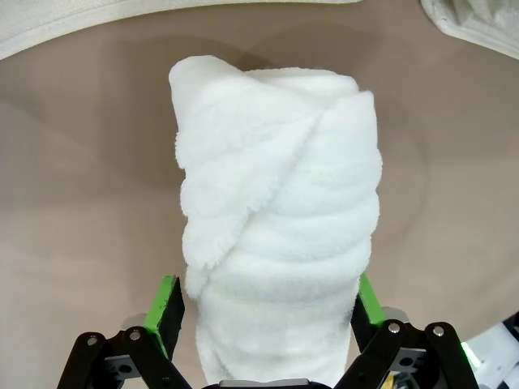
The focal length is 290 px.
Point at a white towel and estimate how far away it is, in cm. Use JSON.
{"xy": [280, 236], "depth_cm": 9.0}
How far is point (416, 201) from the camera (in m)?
0.17
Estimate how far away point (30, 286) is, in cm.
15.1
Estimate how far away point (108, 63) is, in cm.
12.2
